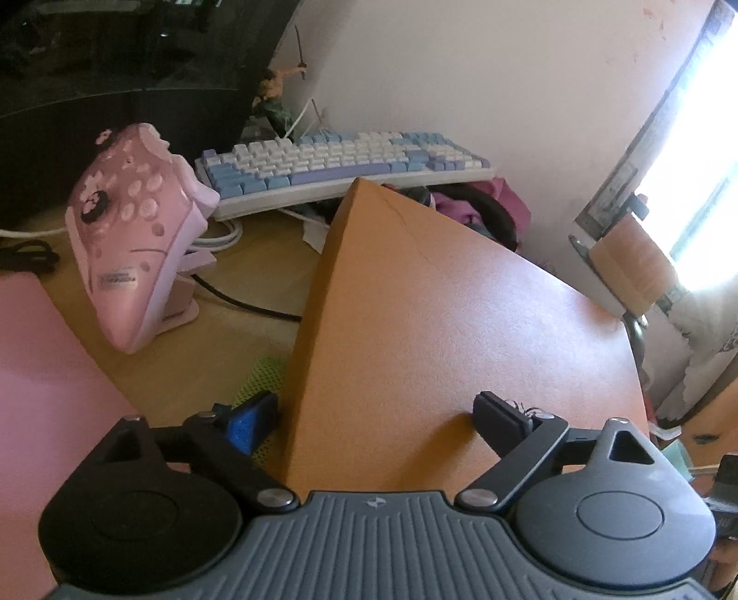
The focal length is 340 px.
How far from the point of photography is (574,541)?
1.76 inches

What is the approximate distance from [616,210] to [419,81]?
15.61 inches

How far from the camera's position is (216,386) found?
177 mm

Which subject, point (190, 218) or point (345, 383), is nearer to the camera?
point (345, 383)

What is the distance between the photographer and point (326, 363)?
129 millimetres

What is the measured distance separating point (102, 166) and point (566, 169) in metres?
0.577

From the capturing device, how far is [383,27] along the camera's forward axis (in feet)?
1.470

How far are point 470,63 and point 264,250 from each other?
45.3cm

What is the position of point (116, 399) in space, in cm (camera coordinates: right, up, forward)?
(-13.6, -4.3, 13.7)

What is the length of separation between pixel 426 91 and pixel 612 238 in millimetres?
373

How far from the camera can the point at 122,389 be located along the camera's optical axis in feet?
0.467

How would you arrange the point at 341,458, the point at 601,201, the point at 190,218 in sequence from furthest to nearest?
the point at 601,201 → the point at 190,218 → the point at 341,458

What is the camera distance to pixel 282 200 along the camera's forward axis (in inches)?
11.09

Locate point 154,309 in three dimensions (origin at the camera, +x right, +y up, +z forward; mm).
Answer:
(-115, 3, 150)

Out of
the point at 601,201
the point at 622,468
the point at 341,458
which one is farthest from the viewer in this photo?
the point at 601,201

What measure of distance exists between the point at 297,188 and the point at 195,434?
254 mm

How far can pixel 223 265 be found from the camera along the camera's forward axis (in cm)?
25.1

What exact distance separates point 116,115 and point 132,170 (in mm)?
132

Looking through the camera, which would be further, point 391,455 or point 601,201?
point 601,201

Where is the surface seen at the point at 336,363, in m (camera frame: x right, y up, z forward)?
(-0.017, -0.018, 0.131)

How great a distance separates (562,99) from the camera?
404 millimetres

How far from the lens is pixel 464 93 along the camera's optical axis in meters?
0.462

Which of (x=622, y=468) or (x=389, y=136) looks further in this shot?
(x=389, y=136)
